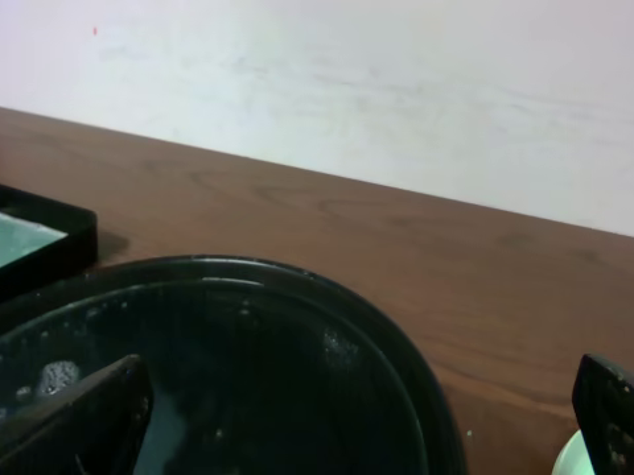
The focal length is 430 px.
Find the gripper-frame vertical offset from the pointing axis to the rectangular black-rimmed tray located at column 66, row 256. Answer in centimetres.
down 10.2 centimetres
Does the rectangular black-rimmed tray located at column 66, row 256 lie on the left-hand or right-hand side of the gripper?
left
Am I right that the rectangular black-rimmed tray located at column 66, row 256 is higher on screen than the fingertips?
yes
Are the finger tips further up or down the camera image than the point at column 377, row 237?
down
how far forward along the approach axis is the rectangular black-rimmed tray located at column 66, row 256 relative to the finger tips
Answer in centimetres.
26.0 centimetres
